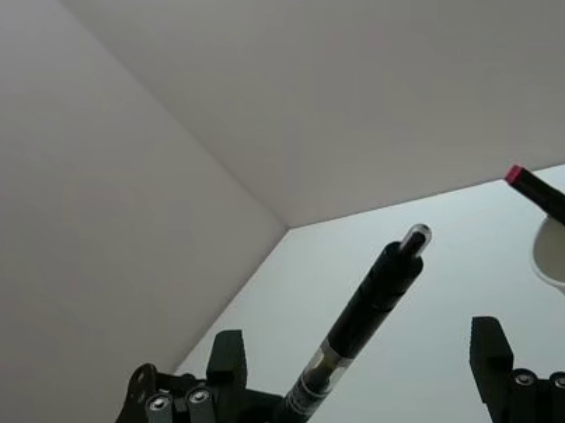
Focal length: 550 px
Depth estimate for point (28, 77), please. Measure in centimeters. Answer in JSON. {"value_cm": 85.7}
Of the two, point (295, 343) and point (156, 257), which one is farther back? Answer in JSON. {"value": "point (156, 257)"}
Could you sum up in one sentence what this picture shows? A black pen with a clear section sticks up near a robot gripper's two dark fingers, with a dark stick-like object with a red end and part of a white rounded object at the right, against plain pale surfaces.
I'm wondering how far point (124, 255) is from the pen located at (355, 331). Measure in centimeters. Answer in JSON. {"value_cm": 78.5}
How far is the pen located at (355, 331) from me, looking through this camera, in centimeters? Answer in JSON. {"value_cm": 17.3}
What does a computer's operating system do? It manages the computer's hardware and lets other programs run on it.
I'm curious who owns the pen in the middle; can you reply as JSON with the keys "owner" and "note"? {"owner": null, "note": "The photo can't show who owns the pen."}
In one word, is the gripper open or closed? Open
